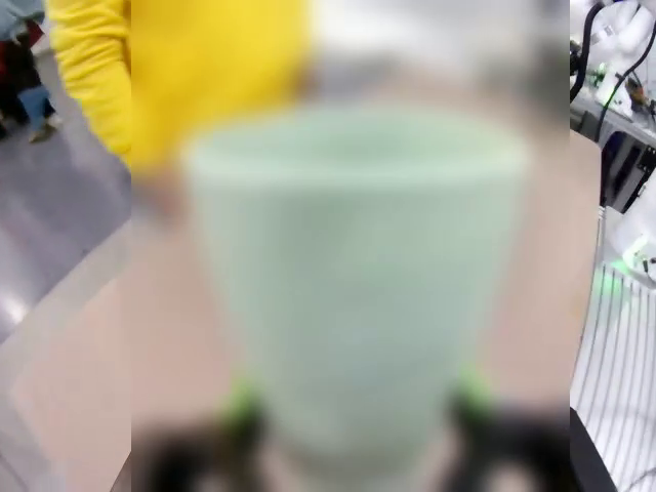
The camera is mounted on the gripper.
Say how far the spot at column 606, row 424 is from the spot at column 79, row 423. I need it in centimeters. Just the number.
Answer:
81.0
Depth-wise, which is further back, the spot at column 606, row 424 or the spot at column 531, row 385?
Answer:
spot at column 606, row 424
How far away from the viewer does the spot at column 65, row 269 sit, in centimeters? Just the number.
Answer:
149.7
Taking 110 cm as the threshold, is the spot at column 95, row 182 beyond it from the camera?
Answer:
Yes
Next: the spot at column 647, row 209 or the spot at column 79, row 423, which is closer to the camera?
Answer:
spot at column 79, row 423
